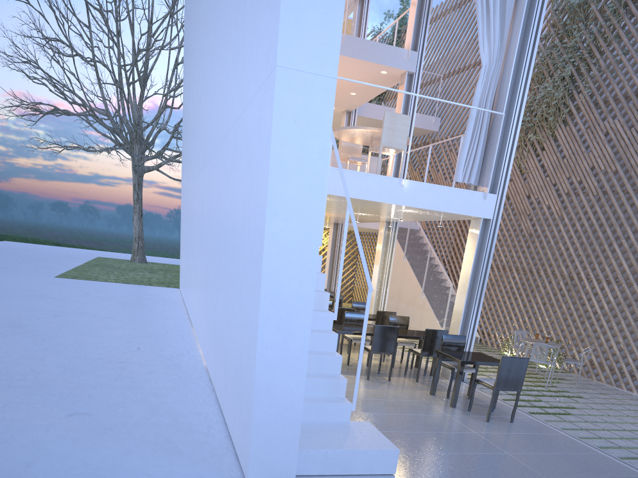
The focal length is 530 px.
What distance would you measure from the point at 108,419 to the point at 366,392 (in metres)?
1.72

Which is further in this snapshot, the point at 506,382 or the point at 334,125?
the point at 334,125

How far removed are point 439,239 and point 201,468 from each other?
628cm

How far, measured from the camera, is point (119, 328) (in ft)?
16.2

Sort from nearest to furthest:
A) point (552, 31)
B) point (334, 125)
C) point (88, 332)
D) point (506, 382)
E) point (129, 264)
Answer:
point (506, 382) < point (88, 332) < point (552, 31) < point (334, 125) < point (129, 264)

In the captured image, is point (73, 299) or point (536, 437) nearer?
point (536, 437)

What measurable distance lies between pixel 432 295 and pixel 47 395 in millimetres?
5215

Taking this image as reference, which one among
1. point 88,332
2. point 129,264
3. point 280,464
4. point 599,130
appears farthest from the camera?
point 129,264

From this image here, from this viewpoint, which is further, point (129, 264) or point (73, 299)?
point (129, 264)

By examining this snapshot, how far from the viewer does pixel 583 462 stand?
8.27 ft

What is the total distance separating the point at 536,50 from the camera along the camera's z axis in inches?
168

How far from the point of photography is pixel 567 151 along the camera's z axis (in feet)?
19.8

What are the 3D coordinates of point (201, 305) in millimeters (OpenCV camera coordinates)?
(-965, 516, 4458)

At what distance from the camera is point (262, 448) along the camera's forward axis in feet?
6.17

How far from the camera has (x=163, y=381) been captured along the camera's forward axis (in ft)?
10.7

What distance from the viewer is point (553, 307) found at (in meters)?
7.55

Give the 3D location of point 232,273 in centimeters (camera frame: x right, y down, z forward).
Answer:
(-41, 15, 262)

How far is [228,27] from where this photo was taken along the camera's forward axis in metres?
3.26

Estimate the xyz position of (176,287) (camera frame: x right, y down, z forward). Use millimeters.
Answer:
(-2434, 778, 9392)

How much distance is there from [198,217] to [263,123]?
3.24m

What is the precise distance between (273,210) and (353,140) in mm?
3045

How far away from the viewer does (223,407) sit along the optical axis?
2699 mm

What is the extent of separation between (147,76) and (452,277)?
10.6m
